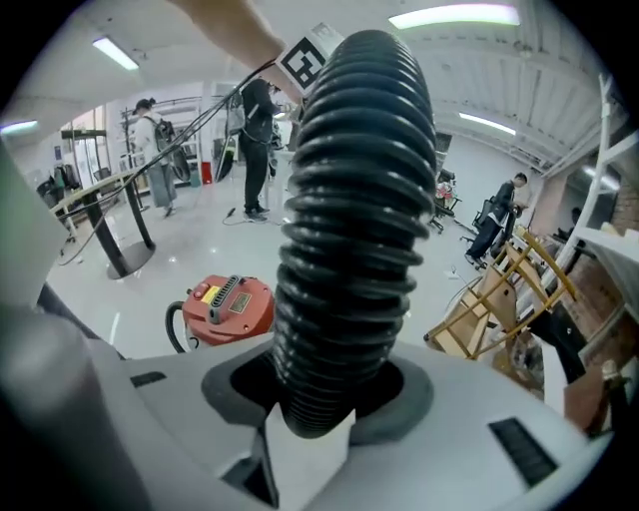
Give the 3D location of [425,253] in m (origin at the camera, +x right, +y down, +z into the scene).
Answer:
(1.364, -0.078, 1.673)

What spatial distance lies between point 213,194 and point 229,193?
0.311 m

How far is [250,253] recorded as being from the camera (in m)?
1.188

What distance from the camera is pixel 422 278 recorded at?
1254mm

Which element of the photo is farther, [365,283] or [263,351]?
[263,351]

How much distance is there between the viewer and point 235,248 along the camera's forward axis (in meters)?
1.206

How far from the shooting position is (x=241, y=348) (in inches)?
2.82

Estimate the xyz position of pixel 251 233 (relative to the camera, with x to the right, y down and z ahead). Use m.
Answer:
(-0.657, -0.259, 1.424)

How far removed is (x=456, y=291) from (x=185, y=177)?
5.167 metres

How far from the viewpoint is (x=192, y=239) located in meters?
1.219

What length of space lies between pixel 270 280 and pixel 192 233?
111.1 cm

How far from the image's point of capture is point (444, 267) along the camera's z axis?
1476mm

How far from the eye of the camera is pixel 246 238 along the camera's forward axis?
4.409ft

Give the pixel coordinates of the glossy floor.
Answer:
(154, 262)

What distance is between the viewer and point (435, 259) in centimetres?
158.7

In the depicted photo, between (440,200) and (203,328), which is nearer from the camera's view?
(203,328)

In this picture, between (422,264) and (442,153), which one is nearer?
(422,264)

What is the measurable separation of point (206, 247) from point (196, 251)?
0.308ft

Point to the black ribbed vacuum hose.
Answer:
(354, 229)
